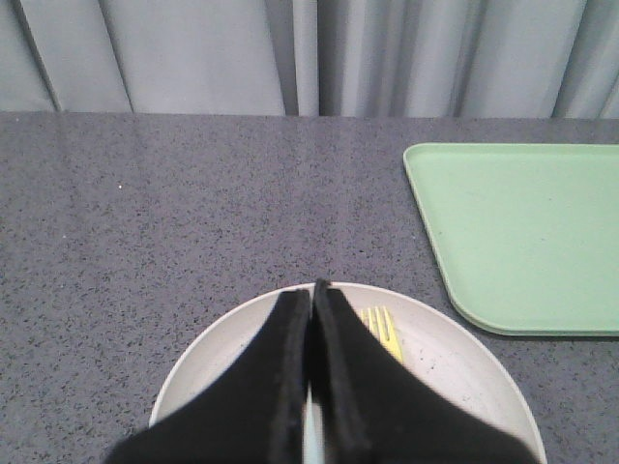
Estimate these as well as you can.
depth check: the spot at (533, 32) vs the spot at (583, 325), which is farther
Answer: Looking at the spot at (533, 32) and the spot at (583, 325), the one further back is the spot at (533, 32).
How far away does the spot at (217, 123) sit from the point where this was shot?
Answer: Judging by eye, the spot at (217, 123) is 59 centimetres from the camera.
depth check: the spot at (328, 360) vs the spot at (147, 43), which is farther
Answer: Of the spot at (328, 360) and the spot at (147, 43), the more distant from the viewpoint is the spot at (147, 43).
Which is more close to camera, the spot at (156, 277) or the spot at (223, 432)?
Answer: Comparing the spot at (156, 277) and the spot at (223, 432), the smaller distance from the camera belongs to the spot at (223, 432).
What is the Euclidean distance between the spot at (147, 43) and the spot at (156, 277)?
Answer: The spot at (147, 43) and the spot at (156, 277) sit about 32 centimetres from each other.
